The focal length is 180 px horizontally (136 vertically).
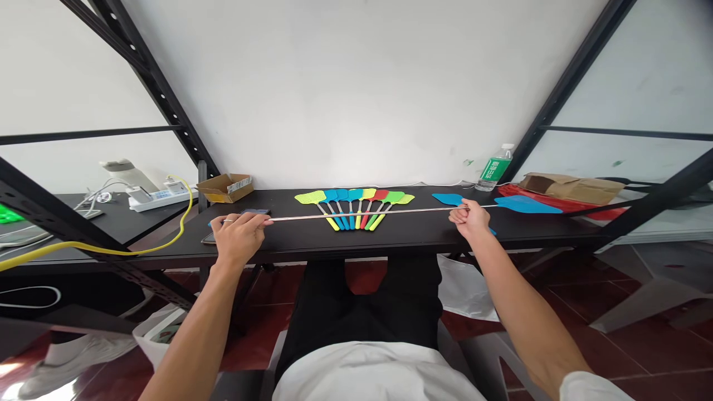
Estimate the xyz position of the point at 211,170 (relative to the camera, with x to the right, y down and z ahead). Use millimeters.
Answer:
(-520, -140, 620)

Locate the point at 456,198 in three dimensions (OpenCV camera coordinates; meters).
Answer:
(0.347, -0.014, 0.640)

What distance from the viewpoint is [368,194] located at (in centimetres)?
64.9

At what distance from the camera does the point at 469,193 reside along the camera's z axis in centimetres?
71.1

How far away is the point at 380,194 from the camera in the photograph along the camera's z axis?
0.64 m

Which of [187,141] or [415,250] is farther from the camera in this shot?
[187,141]

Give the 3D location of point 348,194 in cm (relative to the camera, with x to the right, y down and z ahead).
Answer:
(-4.4, -3.5, 65.5)

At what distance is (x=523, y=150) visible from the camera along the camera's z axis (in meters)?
0.65

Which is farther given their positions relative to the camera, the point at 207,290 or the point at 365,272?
the point at 365,272

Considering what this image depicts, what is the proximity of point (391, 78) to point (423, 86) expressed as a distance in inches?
4.07

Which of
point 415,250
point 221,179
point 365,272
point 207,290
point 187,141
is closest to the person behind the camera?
point 207,290

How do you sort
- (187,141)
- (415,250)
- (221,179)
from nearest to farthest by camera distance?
(415,250) < (187,141) < (221,179)

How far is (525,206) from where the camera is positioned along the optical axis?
1.348ft

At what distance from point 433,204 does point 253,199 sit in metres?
0.63

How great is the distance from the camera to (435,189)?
2.413ft

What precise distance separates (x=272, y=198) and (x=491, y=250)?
66.1 centimetres

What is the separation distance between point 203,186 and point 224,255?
414mm

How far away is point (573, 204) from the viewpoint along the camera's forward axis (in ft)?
1.73

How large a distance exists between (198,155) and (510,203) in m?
0.95

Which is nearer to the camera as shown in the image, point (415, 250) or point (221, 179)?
point (415, 250)

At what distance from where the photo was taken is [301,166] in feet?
2.15

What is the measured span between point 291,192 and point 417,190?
0.50 metres

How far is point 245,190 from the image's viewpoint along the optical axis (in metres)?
0.66
